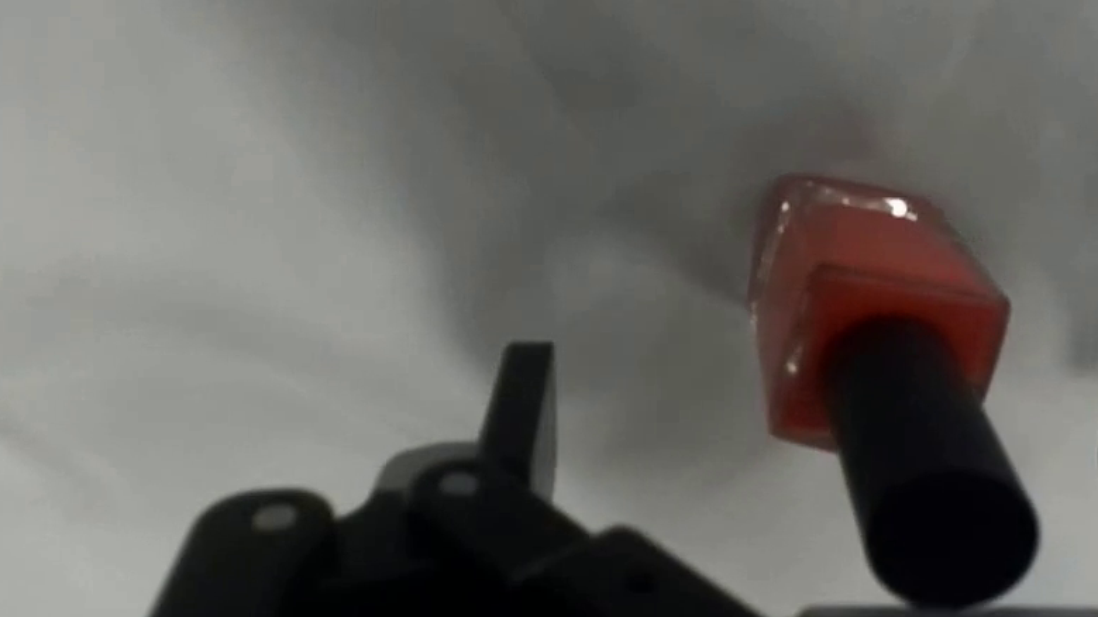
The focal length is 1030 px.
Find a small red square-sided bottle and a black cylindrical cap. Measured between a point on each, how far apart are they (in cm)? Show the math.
Small red square-sided bottle: pixel (863, 257), depth ≈ 13.7 cm
Black cylindrical cap: pixel (945, 510), depth ≈ 10.5 cm
Gap in the image plane ≈ 2.5 cm
Depth gap = 13.7 - 10.5 = 3.2 cm
Distance = √(gap in the image plane² + depth gap²) = √(2.5² + 3.2²) = 4.1 cm
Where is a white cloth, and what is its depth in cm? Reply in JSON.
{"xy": [299, 50], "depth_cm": 16.8}
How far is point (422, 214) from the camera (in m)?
0.176
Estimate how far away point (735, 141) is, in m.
0.170
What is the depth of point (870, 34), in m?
0.163
